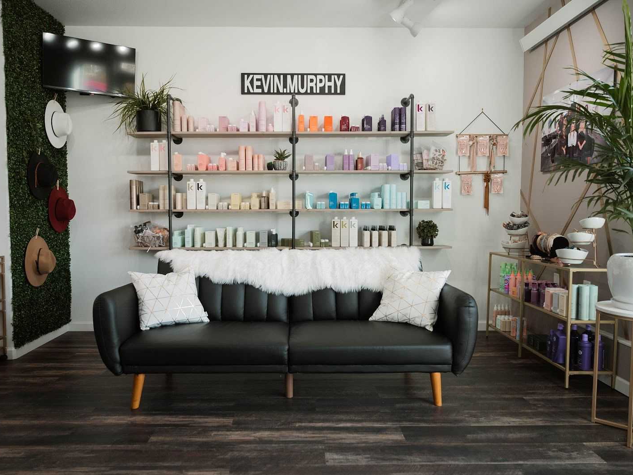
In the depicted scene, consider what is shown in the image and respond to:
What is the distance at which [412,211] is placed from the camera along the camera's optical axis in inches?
156

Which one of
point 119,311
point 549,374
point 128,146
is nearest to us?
point 119,311

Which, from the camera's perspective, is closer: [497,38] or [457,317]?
[457,317]

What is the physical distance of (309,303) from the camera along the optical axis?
288 centimetres

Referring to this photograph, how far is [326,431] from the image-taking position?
2185mm

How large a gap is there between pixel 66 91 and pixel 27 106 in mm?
558

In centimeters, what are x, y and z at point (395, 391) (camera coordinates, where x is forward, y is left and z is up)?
(270, -52, -100)

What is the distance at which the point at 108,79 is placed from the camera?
3.87 metres

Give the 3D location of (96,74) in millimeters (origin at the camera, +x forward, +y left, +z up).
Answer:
(3825, 2098, 1556)

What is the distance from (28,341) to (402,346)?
3.15m

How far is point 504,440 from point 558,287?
1.57m

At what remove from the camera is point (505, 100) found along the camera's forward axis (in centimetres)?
426

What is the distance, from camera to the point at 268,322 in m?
2.79

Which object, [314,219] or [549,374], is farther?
[314,219]

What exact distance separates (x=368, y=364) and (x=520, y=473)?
86 cm

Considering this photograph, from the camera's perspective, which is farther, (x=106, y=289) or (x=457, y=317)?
(x=106, y=289)

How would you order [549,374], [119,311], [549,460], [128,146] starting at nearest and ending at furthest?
[549,460] < [119,311] < [549,374] < [128,146]

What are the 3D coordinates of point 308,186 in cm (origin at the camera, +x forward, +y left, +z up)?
(419, 8, 53)

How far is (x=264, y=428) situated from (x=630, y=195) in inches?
86.9

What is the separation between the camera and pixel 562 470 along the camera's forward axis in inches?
74.4

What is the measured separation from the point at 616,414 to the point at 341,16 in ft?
12.4

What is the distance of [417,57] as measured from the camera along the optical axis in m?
4.20

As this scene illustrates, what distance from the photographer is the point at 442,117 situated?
4.23 m
